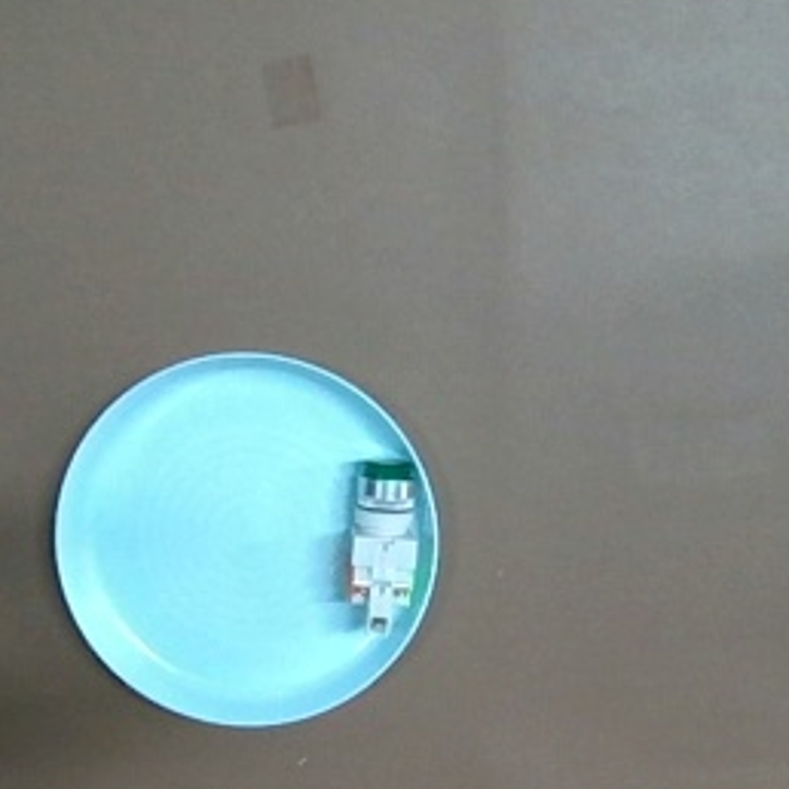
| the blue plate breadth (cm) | 18.4 |
